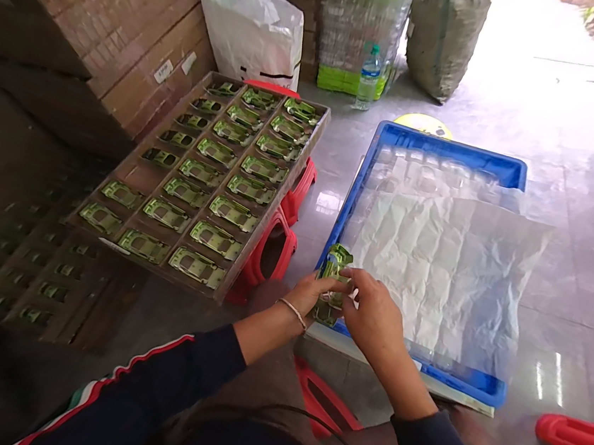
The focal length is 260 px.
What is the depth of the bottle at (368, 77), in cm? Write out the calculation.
Endpoints: (377, 44), (360, 110)
True size: about 36.5 cm
Apparent size = sqrt((377 - 360)^2 + (110 - 44)^2) = 68 px
Depth = focal length * true size / apparent size = 260 * 36.5 / 68 = 139.6 cm
